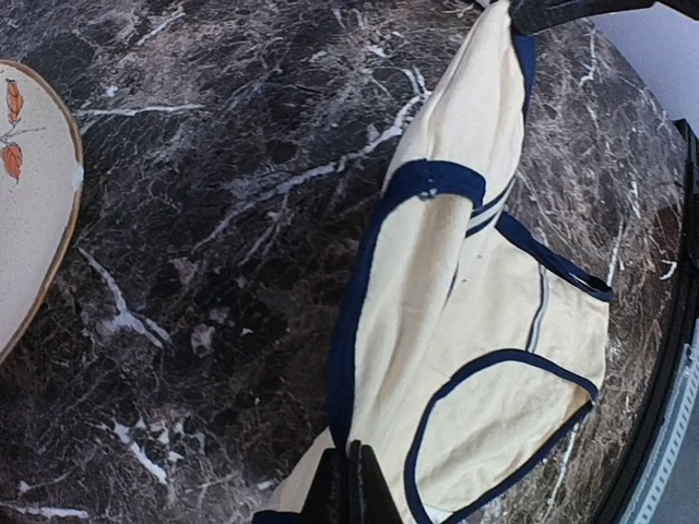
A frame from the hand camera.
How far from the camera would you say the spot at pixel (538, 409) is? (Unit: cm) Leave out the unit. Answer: 21.7
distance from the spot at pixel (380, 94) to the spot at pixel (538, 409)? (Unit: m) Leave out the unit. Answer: 0.239
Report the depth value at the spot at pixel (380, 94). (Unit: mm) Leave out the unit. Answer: 233
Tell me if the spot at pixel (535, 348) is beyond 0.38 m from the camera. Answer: No.
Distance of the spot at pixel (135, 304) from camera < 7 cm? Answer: No.
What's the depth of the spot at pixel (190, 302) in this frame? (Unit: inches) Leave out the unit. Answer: 7.0
